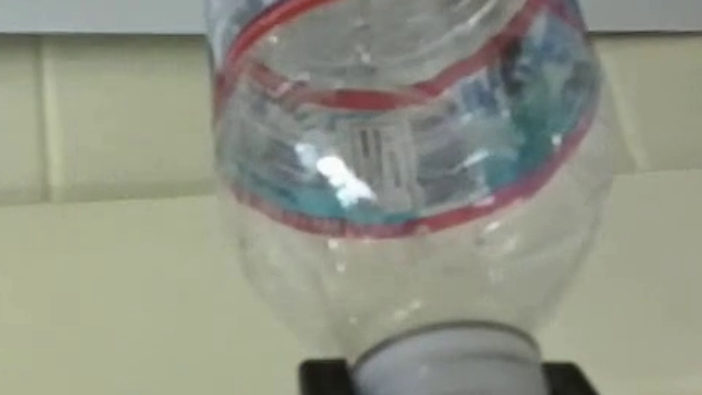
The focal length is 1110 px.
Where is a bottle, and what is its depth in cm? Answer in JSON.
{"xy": [410, 138], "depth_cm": 16.5}
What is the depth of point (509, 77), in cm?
16.7
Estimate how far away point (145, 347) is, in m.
0.395
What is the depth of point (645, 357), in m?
0.416
